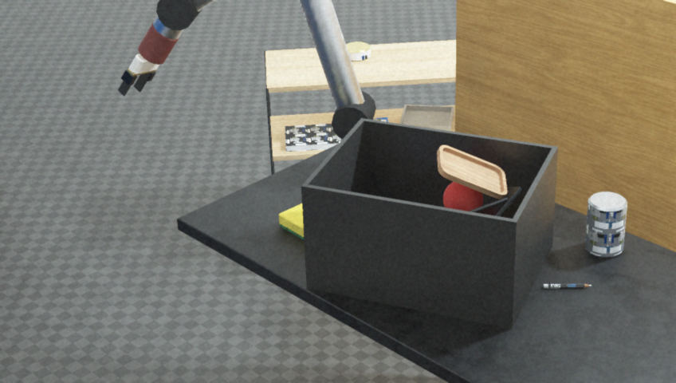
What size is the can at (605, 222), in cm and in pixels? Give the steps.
Actual size ≈ 12.5 cm
Endpoints: (603, 257), (608, 193)
Apparent size = √((608 - 603)² + (257 - 193)²) = 64 px
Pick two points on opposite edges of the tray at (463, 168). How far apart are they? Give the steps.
Actual size ≈ 14.6 cm
Endpoints: (438, 158), (506, 186)
Apparent size = √((506 - 438)² + (186 - 158)²) = 74 px
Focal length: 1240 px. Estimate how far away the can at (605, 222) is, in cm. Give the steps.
Depth = focal length × actual size / apparent size = 1240 × 12.5 / 64 = 242.2 cm
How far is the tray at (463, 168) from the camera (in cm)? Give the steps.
Depth = focal length × actual size / apparent size = 1240 × 14.6 / 74 = 244.6 cm
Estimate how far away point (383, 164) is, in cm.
249.9
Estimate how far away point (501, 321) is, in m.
2.21
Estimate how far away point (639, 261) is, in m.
2.39
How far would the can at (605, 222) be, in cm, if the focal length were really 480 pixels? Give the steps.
Depth = focal length × actual size / apparent size = 480 × 12.5 / 64 = 93.8 cm
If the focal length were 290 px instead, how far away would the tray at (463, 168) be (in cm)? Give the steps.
Depth = focal length × actual size / apparent size = 290 × 14.6 / 74 = 57.2 cm
